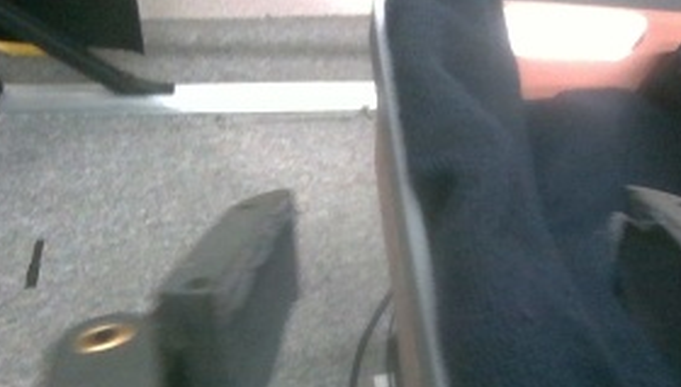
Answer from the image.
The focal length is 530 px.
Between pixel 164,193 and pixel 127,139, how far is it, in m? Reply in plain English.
The distance of pixel 127,139 from pixel 164,193 is about 0.174 meters.
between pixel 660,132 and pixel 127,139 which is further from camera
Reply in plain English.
Between pixel 660,132 and pixel 127,139, the one lying at greater depth is pixel 127,139.
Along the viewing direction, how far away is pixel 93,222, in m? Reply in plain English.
From the lens, pixel 93,222 is about 1.038 meters away.
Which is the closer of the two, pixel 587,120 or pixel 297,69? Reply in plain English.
Between pixel 297,69 and pixel 587,120, the nearer to the camera turns out to be pixel 587,120.
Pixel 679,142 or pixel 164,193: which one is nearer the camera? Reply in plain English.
Measured from the camera, the closer of pixel 679,142 and pixel 164,193 is pixel 679,142.
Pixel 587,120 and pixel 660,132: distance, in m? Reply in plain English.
Measured in 3D, the distance from pixel 587,120 to pixel 660,132 is 0.035 meters.
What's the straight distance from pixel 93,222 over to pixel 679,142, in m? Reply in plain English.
Taking depth into account, pixel 93,222 and pixel 679,142 are 1.019 meters apart.
